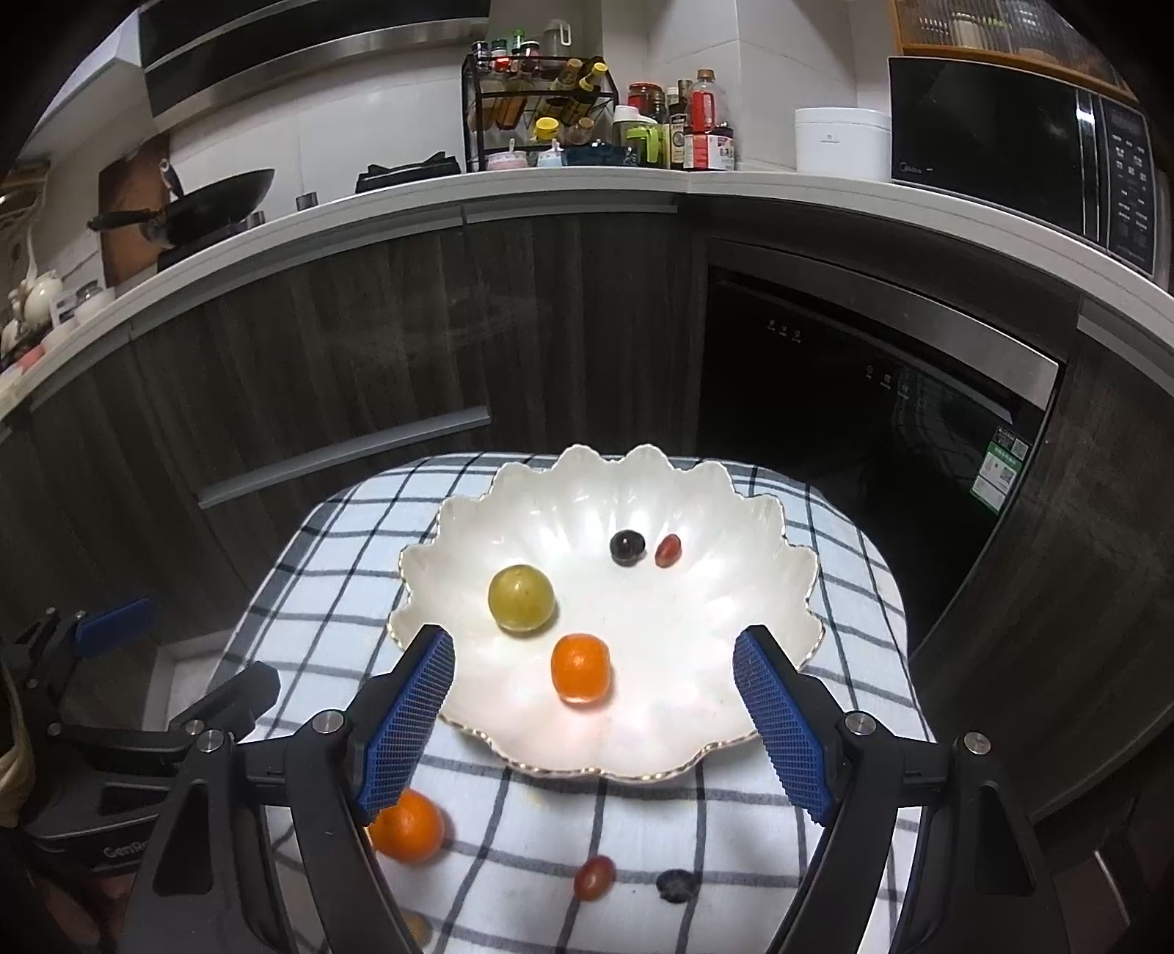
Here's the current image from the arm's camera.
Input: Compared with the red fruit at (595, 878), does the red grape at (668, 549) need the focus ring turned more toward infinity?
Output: Yes.
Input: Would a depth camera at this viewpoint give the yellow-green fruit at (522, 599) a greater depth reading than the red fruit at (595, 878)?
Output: Yes.
